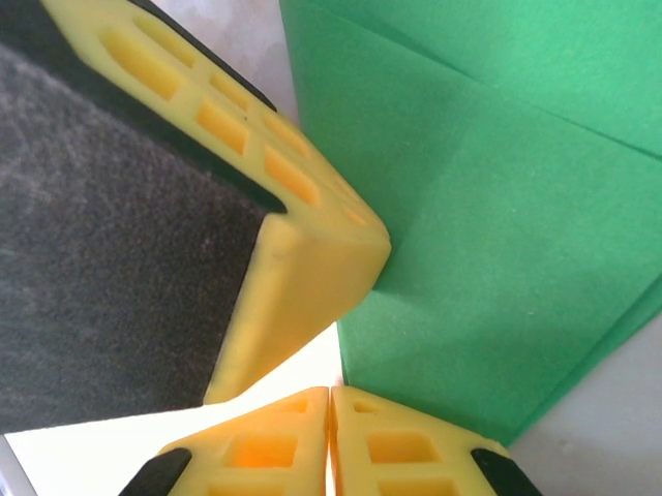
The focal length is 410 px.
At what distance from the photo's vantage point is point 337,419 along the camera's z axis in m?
0.075

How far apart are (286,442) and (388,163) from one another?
0.181ft

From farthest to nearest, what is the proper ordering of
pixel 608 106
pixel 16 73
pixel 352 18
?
pixel 352 18, pixel 608 106, pixel 16 73

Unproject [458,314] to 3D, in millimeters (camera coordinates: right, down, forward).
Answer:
(24, 12, 76)

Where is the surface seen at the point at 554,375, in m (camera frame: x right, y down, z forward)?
(0.037, 0.021, 0.068)

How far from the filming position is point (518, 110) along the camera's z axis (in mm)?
67

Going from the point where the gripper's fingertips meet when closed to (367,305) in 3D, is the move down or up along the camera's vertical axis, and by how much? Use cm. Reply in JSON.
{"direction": "up", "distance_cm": 2.4}

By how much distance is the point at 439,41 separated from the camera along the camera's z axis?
74 millimetres

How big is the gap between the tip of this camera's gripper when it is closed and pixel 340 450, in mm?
30

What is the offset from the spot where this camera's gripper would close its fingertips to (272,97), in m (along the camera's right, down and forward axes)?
(-0.015, -0.073, 0.004)

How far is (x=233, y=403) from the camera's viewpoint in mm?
115

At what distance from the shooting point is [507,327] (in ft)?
0.233

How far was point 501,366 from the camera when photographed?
0.072m

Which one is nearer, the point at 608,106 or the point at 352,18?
the point at 608,106

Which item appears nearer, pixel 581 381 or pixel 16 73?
pixel 16 73

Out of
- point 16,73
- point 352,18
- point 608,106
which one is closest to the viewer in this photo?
point 16,73

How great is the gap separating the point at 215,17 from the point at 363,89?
52 mm

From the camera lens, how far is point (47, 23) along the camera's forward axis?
4.0 cm

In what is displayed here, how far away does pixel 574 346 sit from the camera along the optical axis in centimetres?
6.5

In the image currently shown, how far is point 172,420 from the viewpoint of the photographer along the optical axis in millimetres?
133

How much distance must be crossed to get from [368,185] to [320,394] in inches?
1.75

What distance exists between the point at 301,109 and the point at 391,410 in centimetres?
6.7

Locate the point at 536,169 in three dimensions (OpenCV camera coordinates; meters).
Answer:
(0.034, -0.014, 0.067)

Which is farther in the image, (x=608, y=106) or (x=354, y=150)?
(x=354, y=150)

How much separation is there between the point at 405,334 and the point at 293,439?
0.097 ft

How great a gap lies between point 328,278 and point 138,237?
0.095ft

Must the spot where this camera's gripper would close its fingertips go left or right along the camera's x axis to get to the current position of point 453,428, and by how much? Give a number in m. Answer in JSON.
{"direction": "right", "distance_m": 0.020}
